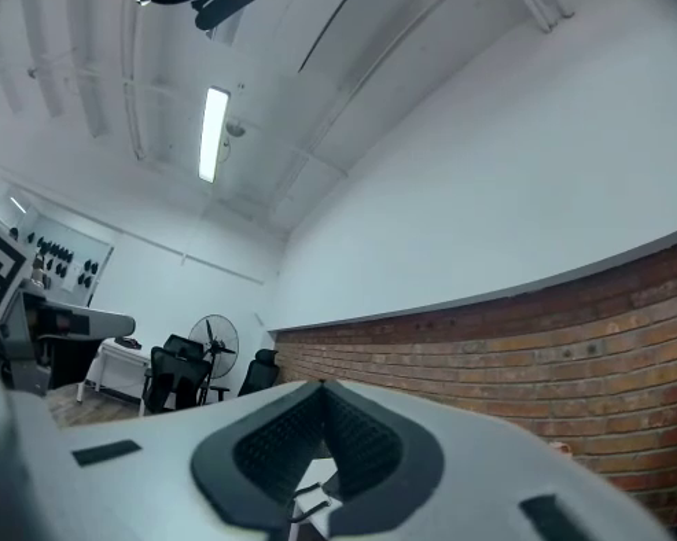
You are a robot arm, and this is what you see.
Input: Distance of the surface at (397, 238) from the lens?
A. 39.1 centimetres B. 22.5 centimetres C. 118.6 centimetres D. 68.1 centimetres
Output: C
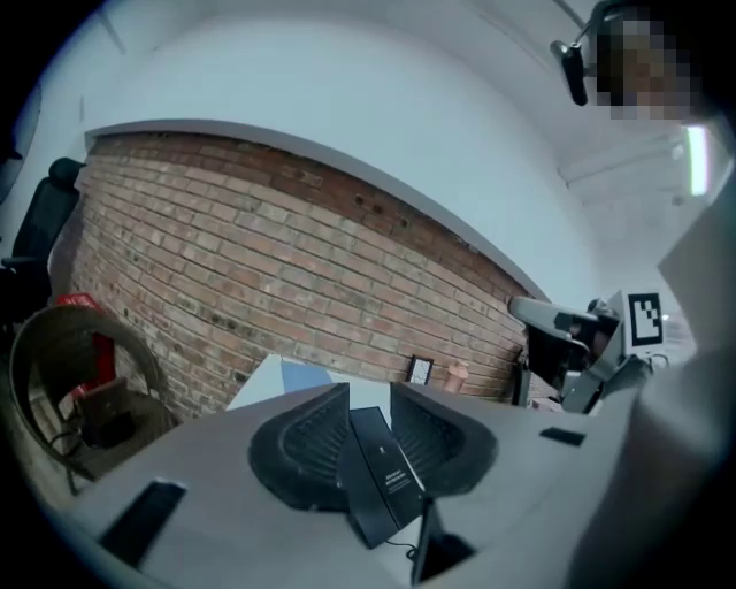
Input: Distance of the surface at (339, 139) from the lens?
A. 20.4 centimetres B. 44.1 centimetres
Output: B
